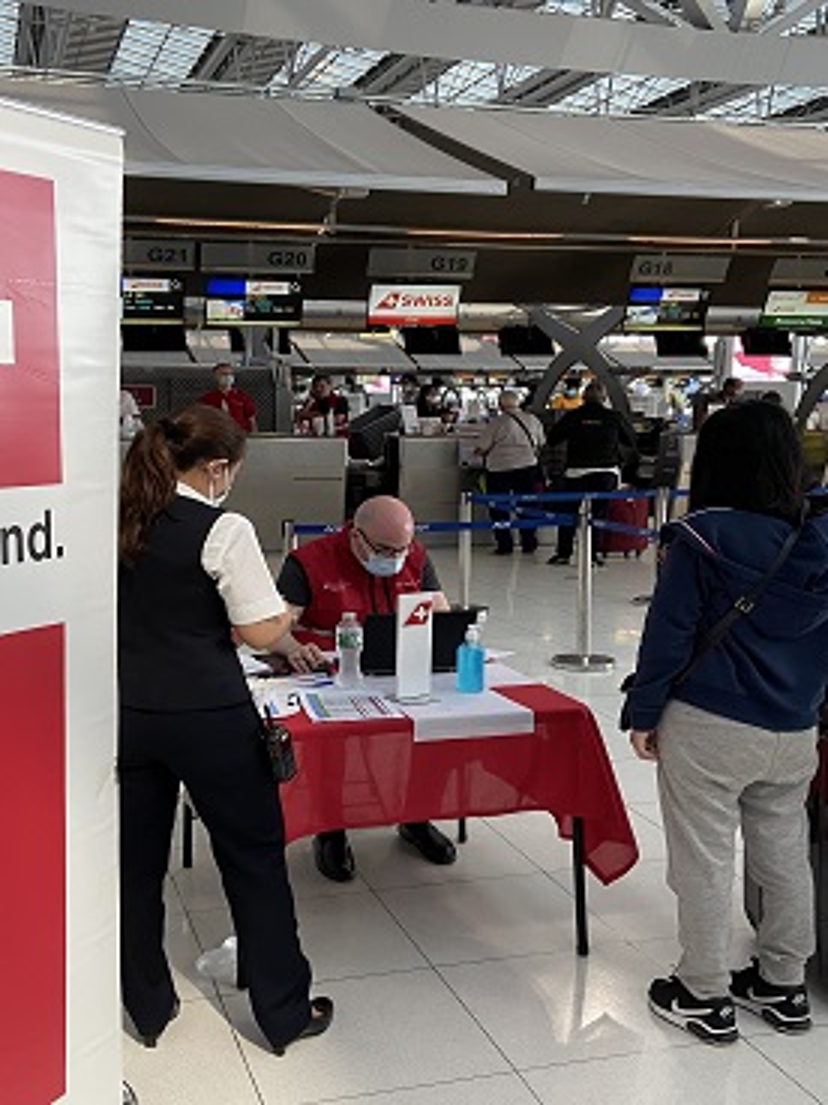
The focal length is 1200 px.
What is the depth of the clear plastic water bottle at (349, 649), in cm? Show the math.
Edge pixels: (349, 611), (349, 686)
Actual size: about 22.0 cm
Size in the image = 686 - 611 = 75 px
Depth = focal length * actual size / size in the image = 1200 * 22.0 / 75 = 352.0 cm
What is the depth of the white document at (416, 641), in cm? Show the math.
Edge pixels: (415, 592), (412, 703)
Actual size: about 31.5 cm
Size in the image = sqrt((415 - 412)^2 + (703 - 592)^2) = 111 px
Depth = focal length * actual size / size in the image = 1200 * 31.5 / 111 = 340.5 cm
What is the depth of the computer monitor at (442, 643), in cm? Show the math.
Edge pixels: (362, 625), (479, 619)
Actual size: about 35.2 cm
Size in the image = sqrt((479 - 362)^2 + (625 - 619)^2) = 117 px
Depth = focal length * actual size / size in the image = 1200 * 35.2 / 117 = 361.0 cm
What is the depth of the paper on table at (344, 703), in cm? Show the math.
Edge pixels: (302, 706), (396, 707)
Actual size: about 26.3 cm
Size in the image = sqrt((396 - 302)^2 + (707 - 706)^2) = 94 px
Depth = focal length * actual size / size in the image = 1200 * 26.3 / 94 = 335.7 cm
